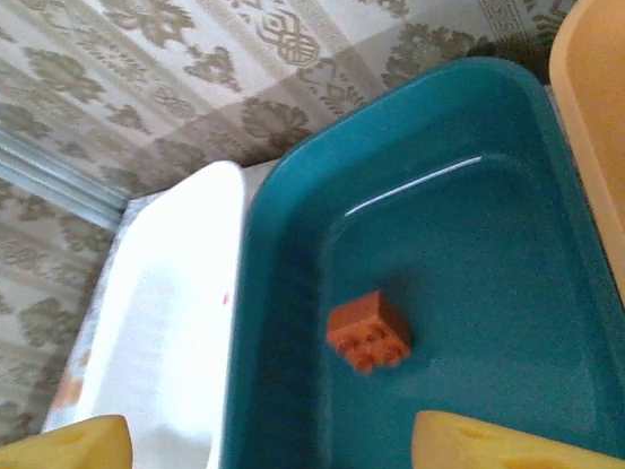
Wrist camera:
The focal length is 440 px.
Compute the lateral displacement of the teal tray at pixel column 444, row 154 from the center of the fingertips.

100 mm right

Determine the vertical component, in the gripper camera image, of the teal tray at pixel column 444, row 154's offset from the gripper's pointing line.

25 mm up

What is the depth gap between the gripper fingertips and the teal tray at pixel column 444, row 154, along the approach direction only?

180 mm

